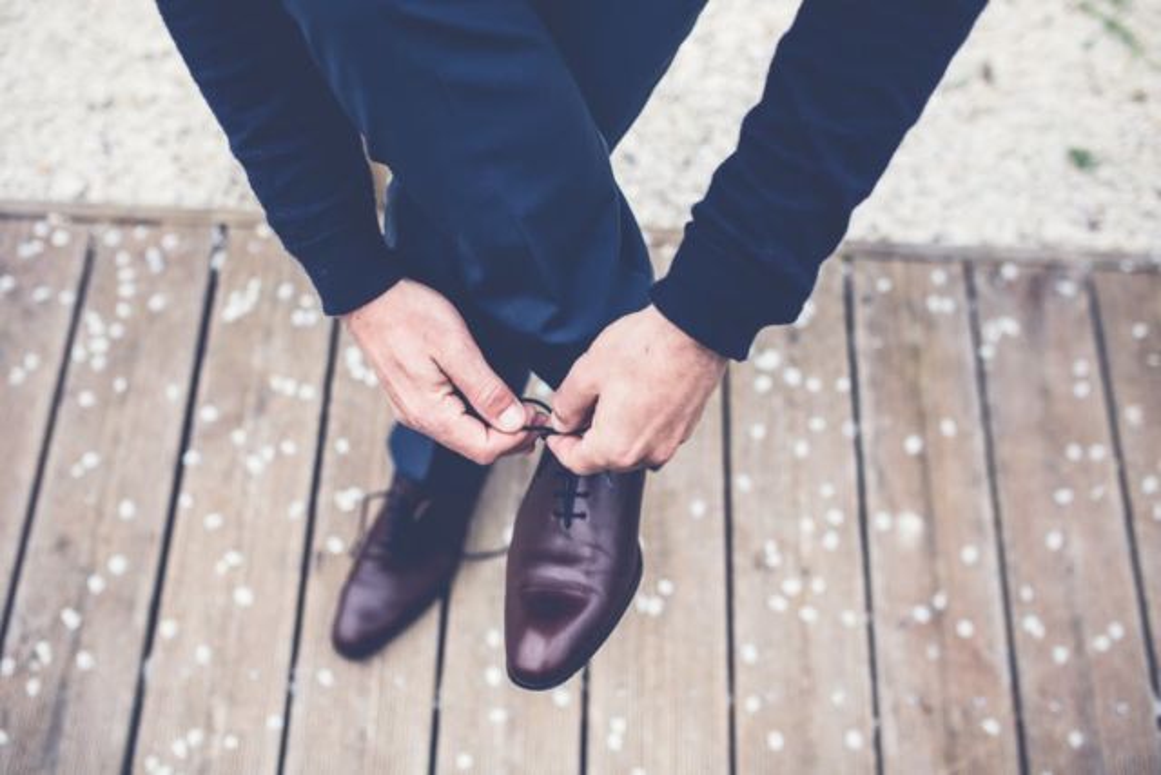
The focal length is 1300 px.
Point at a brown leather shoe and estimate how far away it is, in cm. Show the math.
Location: (568, 570)
Opposite edges: (536, 688), (597, 474)
Size in pixels = √((597 − 536)² + (688 − 474)²) = 223 px
Real size ≈ 17.9 cm
Depth = focal length × real size ÷ size in pixels = 1300 × 17.9 ÷ 223 = 104.3 cm
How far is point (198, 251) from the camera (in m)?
1.37
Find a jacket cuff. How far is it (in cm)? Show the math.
Location: (724, 296)
Opposite edges: (659, 280), (797, 316)
Size in pixels = √((797 − 659)² + (316 − 280)²) = 143 px
Real size ≈ 9.5 cm
Depth = focal length × real size ÷ size in pixels = 1300 × 9.5 ÷ 143 = 86.4 cm
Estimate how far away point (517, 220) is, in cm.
87.3
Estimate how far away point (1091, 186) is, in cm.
143.9
